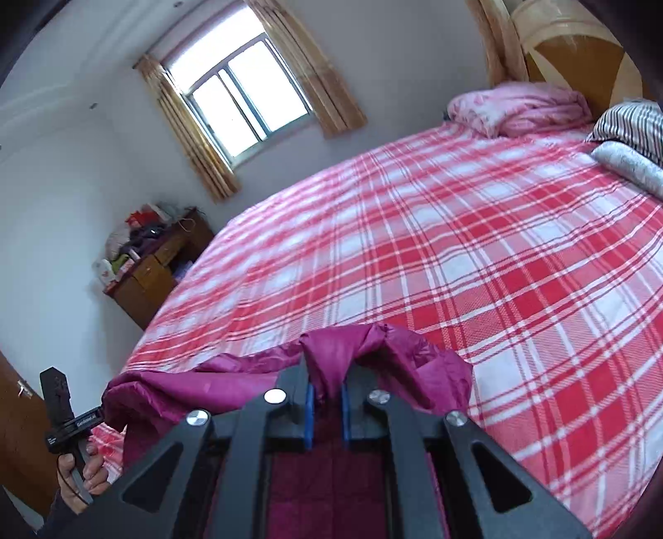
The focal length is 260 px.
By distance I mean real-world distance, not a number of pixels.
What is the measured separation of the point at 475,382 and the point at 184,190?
289.3 centimetres

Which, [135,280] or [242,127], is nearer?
[135,280]

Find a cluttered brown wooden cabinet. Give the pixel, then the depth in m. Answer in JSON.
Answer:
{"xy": [158, 270], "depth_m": 1.821}

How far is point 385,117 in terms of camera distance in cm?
170.0

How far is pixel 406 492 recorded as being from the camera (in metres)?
0.039

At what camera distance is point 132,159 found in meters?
2.067

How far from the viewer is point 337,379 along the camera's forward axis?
0.291 feet

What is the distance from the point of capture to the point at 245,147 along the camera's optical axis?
211.1 centimetres

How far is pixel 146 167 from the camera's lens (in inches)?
84.32

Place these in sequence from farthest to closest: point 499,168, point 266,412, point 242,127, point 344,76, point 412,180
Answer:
point 242,127 → point 344,76 → point 412,180 → point 499,168 → point 266,412

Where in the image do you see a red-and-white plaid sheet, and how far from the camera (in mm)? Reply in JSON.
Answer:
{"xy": [456, 257], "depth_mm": 340}

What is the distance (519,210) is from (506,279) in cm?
17.8

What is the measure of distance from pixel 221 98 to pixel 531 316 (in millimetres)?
2663

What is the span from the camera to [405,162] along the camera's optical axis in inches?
30.48

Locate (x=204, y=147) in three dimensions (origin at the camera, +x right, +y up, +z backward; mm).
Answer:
(-1119, 1263, -1943)

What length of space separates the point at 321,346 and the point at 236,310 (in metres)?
0.496

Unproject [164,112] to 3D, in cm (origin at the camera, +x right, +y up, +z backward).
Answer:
(-154.3, 164.8, -166.8)

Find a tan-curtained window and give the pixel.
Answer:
(245, 91)

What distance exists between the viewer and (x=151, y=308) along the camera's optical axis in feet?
5.778

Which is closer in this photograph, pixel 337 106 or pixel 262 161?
pixel 337 106
